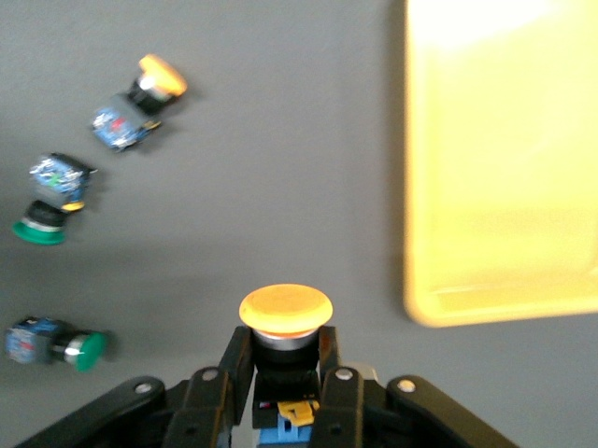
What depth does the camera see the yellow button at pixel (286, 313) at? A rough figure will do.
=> roughly 144mm
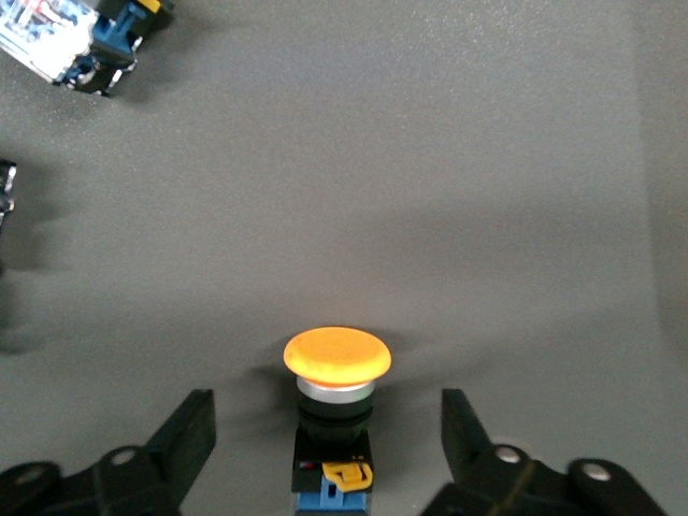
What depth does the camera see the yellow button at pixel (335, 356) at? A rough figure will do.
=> roughly 148mm
